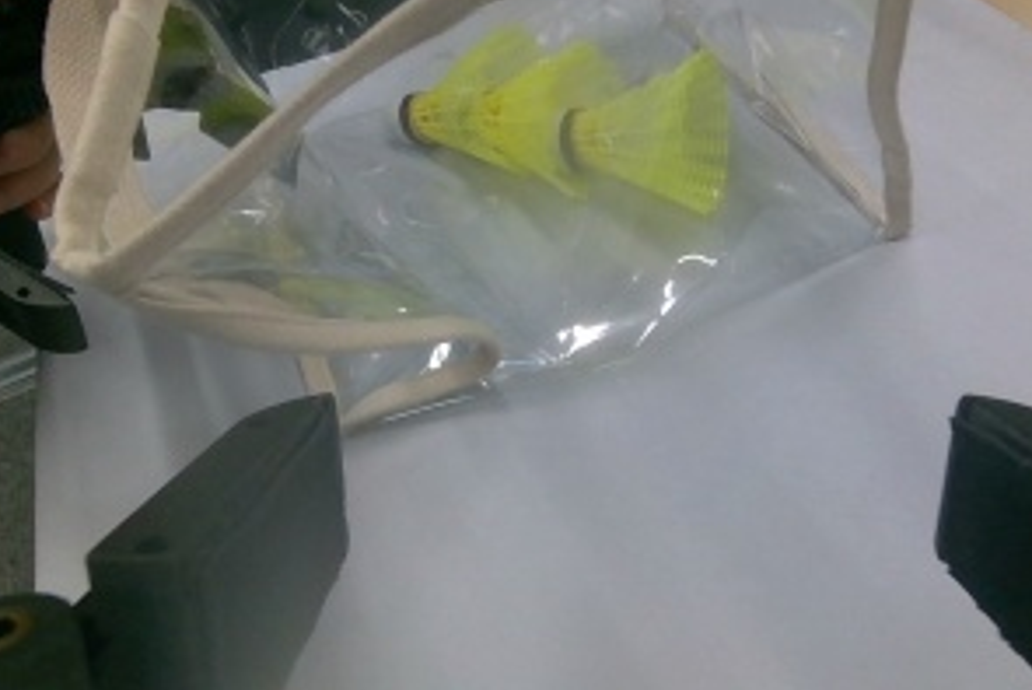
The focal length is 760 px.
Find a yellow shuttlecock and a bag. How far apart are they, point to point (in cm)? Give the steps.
Yellow shuttlecock: at (648, 138), depth: about 31.4 cm
Bag: at (592, 148), depth: about 32.4 cm
Gap in the image plane: about 2.3 cm
Depth gap = 32.4 - 31.4 = 1.0 cm
Total distance = sqrt(gap in the image plane^2 + depth gap^2) = sqrt(2.3^2 + 1.0^2) = 2.5 cm
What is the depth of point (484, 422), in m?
0.28
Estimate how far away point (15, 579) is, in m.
1.06
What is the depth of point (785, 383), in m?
0.27
